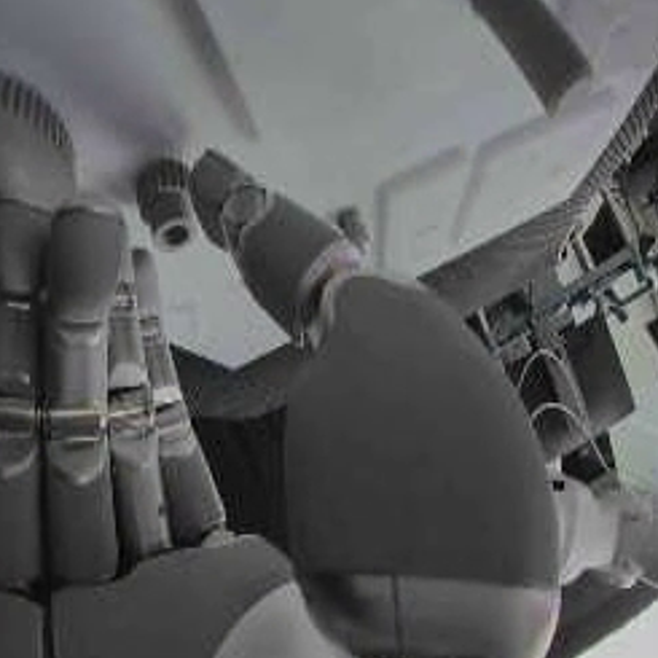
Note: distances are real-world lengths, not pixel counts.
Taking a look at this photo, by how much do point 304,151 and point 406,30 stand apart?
0.055 m

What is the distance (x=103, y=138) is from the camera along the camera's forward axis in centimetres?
9.1

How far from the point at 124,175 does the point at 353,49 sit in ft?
0.271

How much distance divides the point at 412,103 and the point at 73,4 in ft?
0.393

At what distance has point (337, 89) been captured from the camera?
11.2 centimetres

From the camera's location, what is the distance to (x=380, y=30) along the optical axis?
9.6 centimetres

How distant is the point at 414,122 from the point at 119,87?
118 mm

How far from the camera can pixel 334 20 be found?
0.284 ft

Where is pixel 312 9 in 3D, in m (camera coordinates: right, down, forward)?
(-0.001, -0.066, 0.081)

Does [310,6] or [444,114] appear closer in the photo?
[310,6]

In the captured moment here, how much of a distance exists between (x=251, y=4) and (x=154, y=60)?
0.101 feet

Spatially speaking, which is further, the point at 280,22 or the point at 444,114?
the point at 444,114

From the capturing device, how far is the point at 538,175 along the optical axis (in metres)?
0.251

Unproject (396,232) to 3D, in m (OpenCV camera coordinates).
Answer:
(0.042, -0.047, 0.223)

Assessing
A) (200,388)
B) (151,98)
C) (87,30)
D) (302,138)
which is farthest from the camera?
(200,388)

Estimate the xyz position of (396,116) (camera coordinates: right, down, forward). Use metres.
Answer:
(0.030, -0.068, 0.139)

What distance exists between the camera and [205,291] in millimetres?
202

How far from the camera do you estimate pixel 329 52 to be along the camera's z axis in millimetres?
96

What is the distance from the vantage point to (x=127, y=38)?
0.233ft

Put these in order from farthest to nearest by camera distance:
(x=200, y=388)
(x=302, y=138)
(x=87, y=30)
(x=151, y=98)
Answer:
(x=200, y=388) > (x=302, y=138) > (x=151, y=98) > (x=87, y=30)

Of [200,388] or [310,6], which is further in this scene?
[200,388]

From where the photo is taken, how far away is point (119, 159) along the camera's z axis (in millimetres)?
101

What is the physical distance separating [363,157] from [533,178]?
17.2cm
